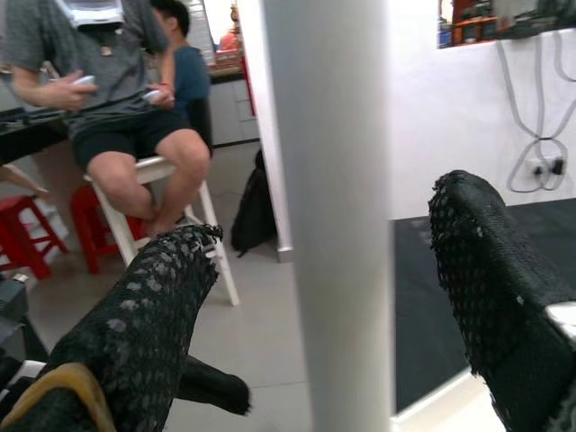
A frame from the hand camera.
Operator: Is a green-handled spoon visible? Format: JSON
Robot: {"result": false}
